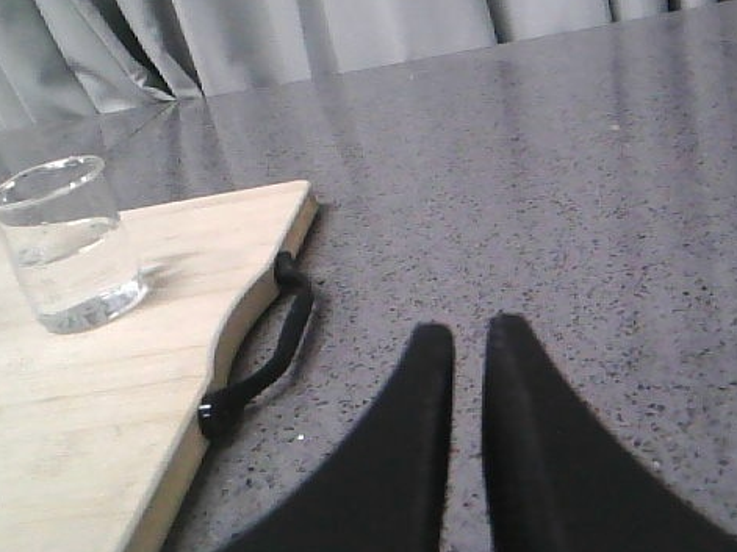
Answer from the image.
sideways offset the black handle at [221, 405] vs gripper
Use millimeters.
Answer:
Best guess: 86 mm left.
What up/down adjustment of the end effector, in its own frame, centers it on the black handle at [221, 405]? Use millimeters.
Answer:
Move the gripper 98 mm down.
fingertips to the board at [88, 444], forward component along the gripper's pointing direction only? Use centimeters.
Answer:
About 10.3 cm, forward only.
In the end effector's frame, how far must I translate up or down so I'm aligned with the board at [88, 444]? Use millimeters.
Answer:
Shift 99 mm down.
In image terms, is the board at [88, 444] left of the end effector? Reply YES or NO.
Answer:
YES.
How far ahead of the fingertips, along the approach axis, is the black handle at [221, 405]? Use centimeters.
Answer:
About 12.0 cm.
